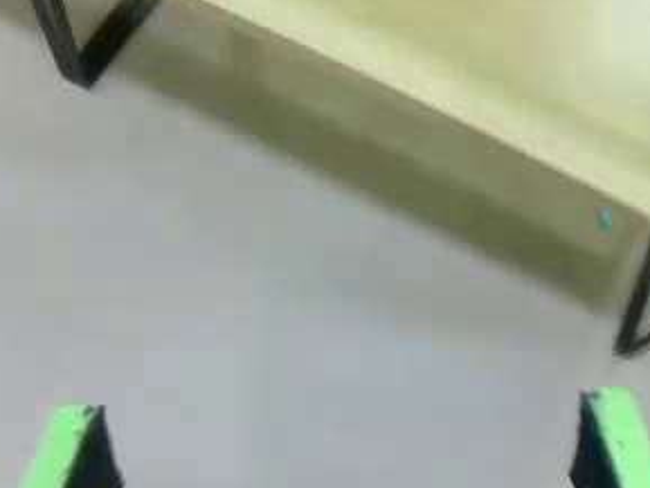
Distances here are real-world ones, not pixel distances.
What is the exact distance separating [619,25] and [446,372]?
22.7 cm

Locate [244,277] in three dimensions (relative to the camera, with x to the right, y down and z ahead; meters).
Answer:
(-0.049, 0.021, 0.494)

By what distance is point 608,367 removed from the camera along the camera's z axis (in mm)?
492

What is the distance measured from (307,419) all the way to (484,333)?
12.1 centimetres

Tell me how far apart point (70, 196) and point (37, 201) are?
0.023 meters

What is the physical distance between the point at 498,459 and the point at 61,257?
295 mm

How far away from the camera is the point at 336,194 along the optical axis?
1.693ft

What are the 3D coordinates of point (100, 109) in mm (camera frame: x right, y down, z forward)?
(-150, -89, 522)

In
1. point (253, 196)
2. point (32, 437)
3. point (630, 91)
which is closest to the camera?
point (630, 91)

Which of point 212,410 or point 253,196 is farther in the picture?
point 253,196

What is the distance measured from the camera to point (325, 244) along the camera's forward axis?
1.656 feet

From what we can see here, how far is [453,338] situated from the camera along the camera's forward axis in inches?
19.36

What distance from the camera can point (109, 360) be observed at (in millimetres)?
472

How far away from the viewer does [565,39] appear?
37.5 centimetres

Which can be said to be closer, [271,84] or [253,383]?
[253,383]

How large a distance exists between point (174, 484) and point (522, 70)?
29.7 cm

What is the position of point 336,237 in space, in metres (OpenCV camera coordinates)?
(0.007, -0.004, 0.507)

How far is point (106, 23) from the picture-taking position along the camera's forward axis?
540 millimetres

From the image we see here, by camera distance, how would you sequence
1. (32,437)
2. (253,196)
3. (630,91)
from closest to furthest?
(630,91) → (32,437) → (253,196)

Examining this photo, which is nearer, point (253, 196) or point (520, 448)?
point (520, 448)

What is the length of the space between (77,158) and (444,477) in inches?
12.01

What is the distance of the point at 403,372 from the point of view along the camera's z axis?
483 mm

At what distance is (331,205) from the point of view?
513 millimetres
